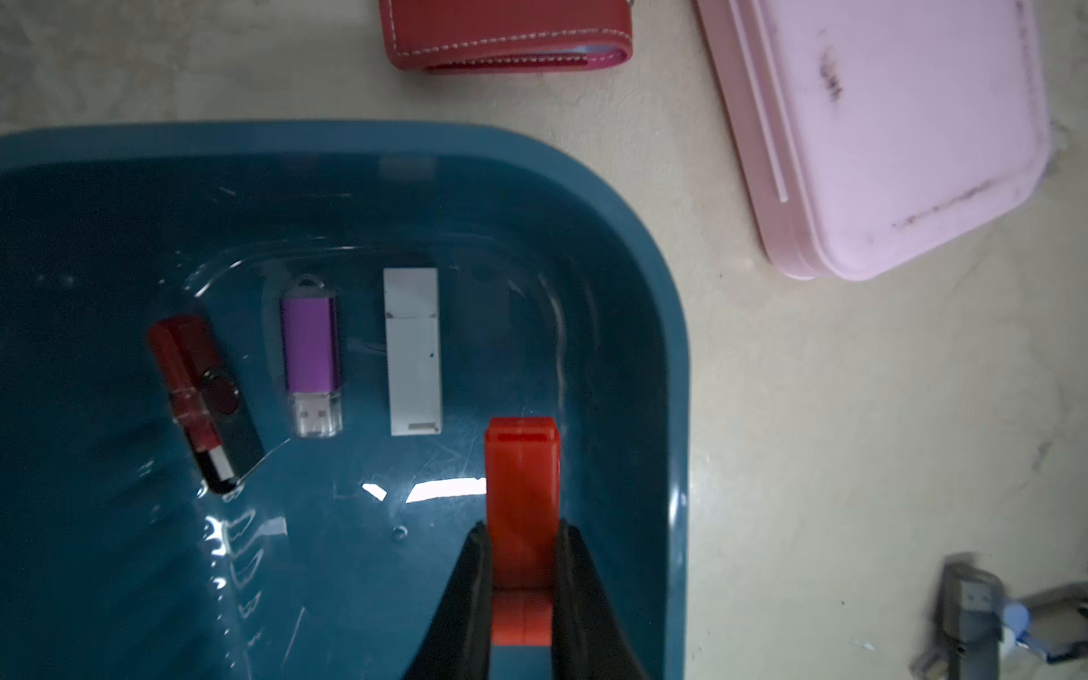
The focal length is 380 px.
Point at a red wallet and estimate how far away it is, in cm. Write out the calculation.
Position in the image: (507, 34)
Edge pixels: (383, 36), (632, 36)
Size in the image = 632 - 383 = 249 px
True size ~ 7.5 cm
Distance from the camera = focal length * true size / size in the image = 380 * 7.5 / 249 = 11.4 cm
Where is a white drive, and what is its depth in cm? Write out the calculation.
Position in the image: (412, 353)
Edge pixels: (410, 267), (415, 434)
Size in the image = sqrt((415 - 410)**2 + (434 - 267)**2) = 167 px
True size ~ 5.6 cm
Distance from the camera = focal length * true size / size in the image = 380 * 5.6 / 167 = 12.7 cm
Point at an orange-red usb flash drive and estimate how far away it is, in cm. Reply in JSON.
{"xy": [521, 471], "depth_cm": 8.1}
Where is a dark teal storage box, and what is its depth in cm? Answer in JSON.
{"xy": [671, 353], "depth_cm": 8.4}
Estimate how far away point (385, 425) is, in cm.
14.3
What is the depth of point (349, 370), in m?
0.139
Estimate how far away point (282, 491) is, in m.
0.141
